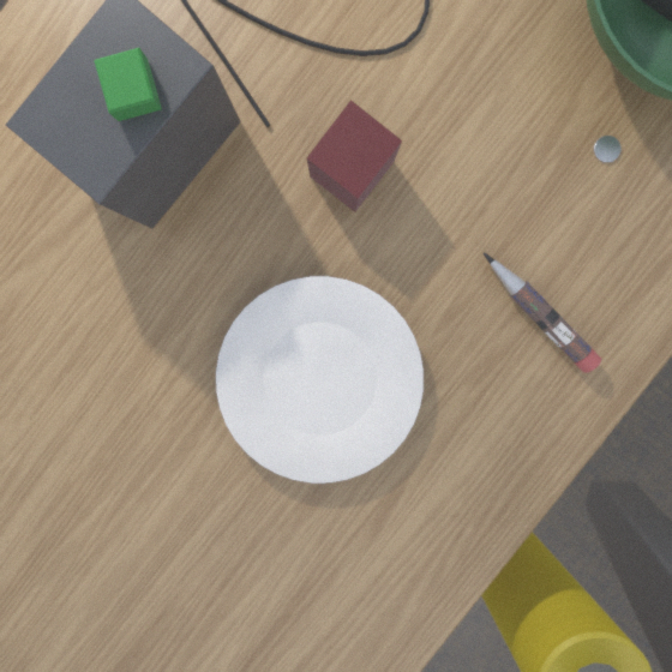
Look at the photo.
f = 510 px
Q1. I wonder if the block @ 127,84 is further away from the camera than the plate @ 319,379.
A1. no

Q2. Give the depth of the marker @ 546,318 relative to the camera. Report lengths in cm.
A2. 37.6 centimetres, roughly.

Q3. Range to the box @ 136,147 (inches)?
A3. 11.7 inches from the camera.

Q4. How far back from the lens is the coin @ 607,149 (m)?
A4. Roughly 0.385 metres.

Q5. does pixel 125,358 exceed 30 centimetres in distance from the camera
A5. yes

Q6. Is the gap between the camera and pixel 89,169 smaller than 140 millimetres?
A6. no

